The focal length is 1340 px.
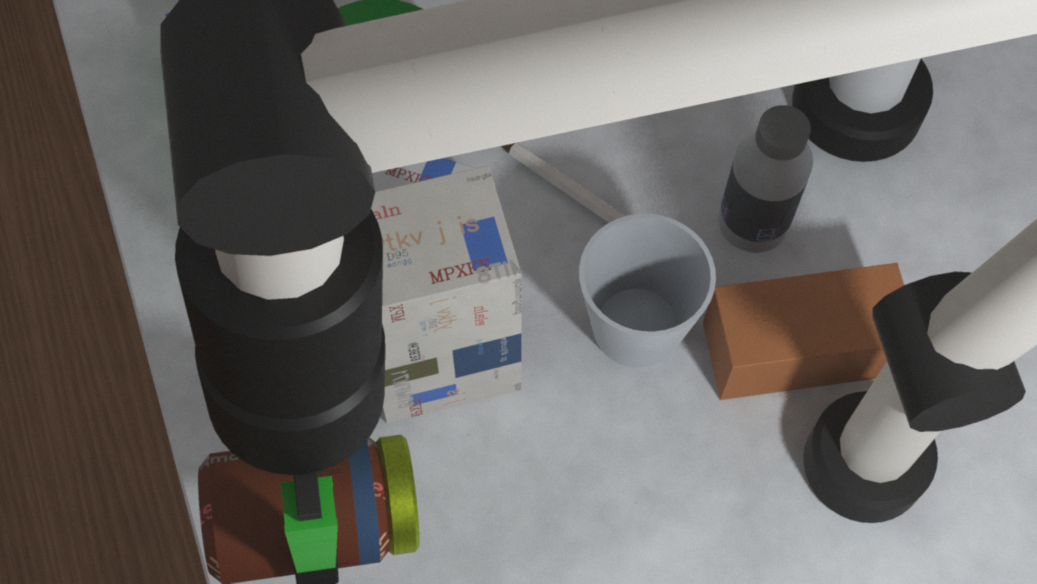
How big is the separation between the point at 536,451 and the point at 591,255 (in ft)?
0.408

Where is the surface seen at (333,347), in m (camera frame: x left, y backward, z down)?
(0.063, -0.455, 0.019)

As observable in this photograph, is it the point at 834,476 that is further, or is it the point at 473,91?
the point at 834,476

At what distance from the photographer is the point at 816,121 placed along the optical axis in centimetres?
88.5

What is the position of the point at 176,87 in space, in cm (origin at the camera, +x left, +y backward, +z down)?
(9.6, -37.6, -5.7)

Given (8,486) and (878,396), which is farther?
(8,486)

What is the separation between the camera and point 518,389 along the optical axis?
0.831 m

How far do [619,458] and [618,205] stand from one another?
17.5 cm

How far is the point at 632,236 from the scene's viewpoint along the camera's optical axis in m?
0.812

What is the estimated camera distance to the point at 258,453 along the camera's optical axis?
0.522 metres

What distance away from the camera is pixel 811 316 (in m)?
0.796

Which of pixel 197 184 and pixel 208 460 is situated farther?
pixel 208 460

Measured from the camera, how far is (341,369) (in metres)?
0.474

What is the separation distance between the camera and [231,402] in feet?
1.620

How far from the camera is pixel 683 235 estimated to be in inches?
31.43

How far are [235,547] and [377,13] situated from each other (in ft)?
1.405

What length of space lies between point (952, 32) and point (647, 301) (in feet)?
1.619
